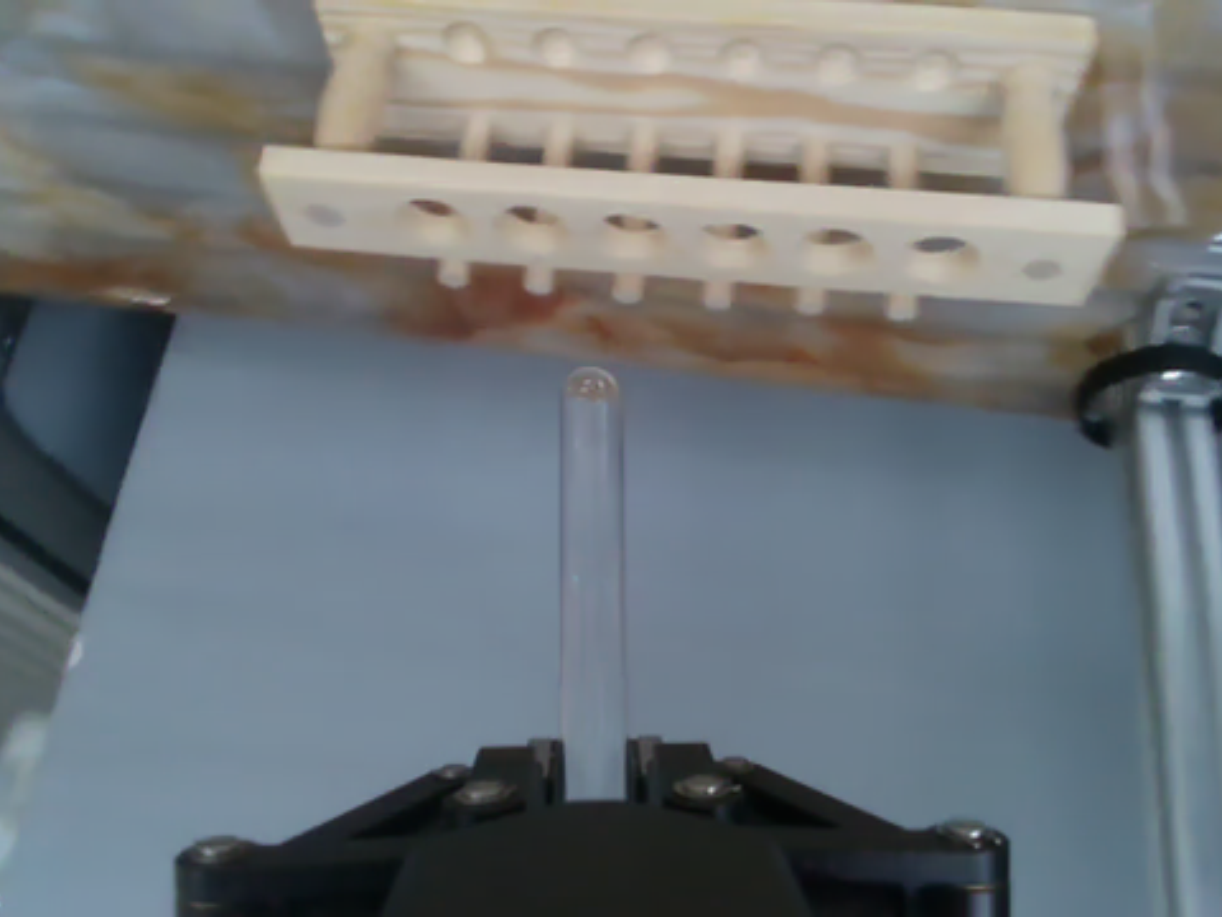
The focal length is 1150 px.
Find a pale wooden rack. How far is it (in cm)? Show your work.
Position in the image: (808, 85)
Opposite edges: (315, 134), (1068, 170)
Size in the image = sqrt((1068 - 315)^2 + (170 - 134)^2) = 754 px
Physical size: about 22.0 cm
Distance from the camera = focal length * physical size / size in the image = 1150 * 22.0 / 754 = 33.6 cm
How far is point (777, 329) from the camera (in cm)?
52.7
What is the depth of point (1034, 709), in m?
0.665
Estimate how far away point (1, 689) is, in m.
1.132
